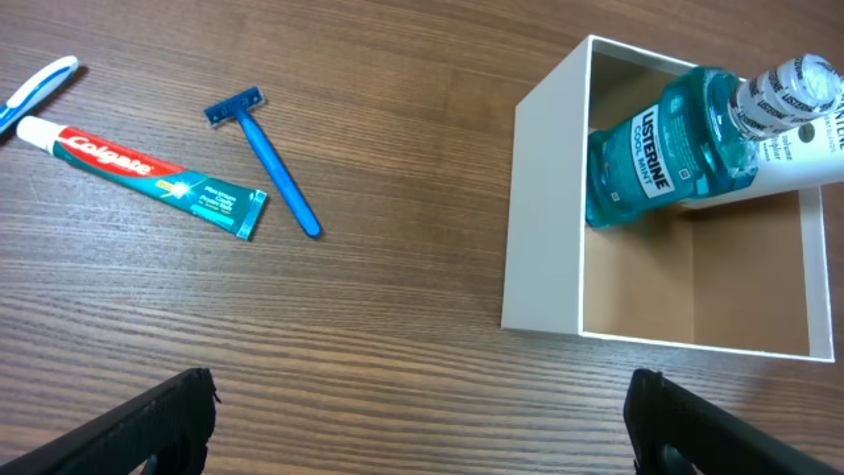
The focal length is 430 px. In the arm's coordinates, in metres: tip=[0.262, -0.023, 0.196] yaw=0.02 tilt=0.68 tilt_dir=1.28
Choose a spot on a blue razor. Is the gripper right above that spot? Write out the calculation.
Blue razor: at (235, 106)
Spot straight below the gripper: (349, 341)
Gap right in the picture ≈ -0.085 m
Gap up in the picture ≈ 0.159 m
Picture right, in the arm's axes = (cos(yaw), sin(yaw)) = (cos(0.02), sin(0.02)) = (1.000, 0.020)
Picture up, in the arm's axes = (-sin(yaw), cos(yaw)) = (-0.020, 1.000)
Move = gap right × picture right + gap up × picture up = -0.085 × (1.000, 0.020) + 0.159 × (-0.020, 1.000) = (-0.088, 0.157) m
Goal = tip + move = (0.262, -0.023) + (-0.088, 0.157) = (0.174, 0.134) m
Distance to move = √((-0.088)² + 0.157²) = 0.180 m
Lined up (within 0.02 m)? 0.180 ≥ 0.02, so no
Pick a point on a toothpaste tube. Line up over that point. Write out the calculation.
Toothpaste tube: at (215, 199)
Spot straight below the gripper: (349, 341)
Gap right in the picture ≈ -0.091 m
Gap up in the picture ≈ 0.091 m
Picture right, in the arm's axes = (cos(yaw), sin(yaw)) = (cos(0.02), sin(0.02)) = (1.000, 0.020)
Picture up, in the arm's axes = (-sin(yaw), cos(yaw)) = (-0.020, 1.000)
Move = gap right × picture right + gap up × picture up = -0.091 × (1.000, 0.020) + 0.091 × (-0.020, 1.000) = (-0.093, 0.089) m
Goal = tip + move = (0.262, -0.023) + (-0.093, 0.089) = (0.169, 0.066) m
Distance to move = √((-0.093)² + 0.089²) = 0.129 m
Lined up to begin with (within 0.02 m)? 0.129 ≥ 0.02, so no
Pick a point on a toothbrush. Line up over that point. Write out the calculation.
Toothbrush: at (60, 70)
Spot straight below the gripper: (349, 341)
Gap right in the picture ≈ -0.192 m
Gap up in the picture ≈ 0.171 m
Picture right, in the arm's axes = (cos(yaw), sin(yaw)) = (cos(0.02), sin(0.02)) = (1.000, 0.020)
Picture up, in the arm's axes = (-sin(yaw), cos(yaw)) = (-0.020, 1.000)
Move = gap right × picture right + gap up × picture up = -0.192 × (1.000, 0.020) + 0.171 × (-0.020, 1.000) = (-0.195, 0.167) m
Goal = tip + move = (0.262, -0.023) + (-0.195, 0.167) = (0.067, 0.144) m
Distance to move = √((-0.195)² + 0.167²) = 0.257 m
Lined up to begin with (within 0.02 m)? 0.257 ≥ 0.02, so no
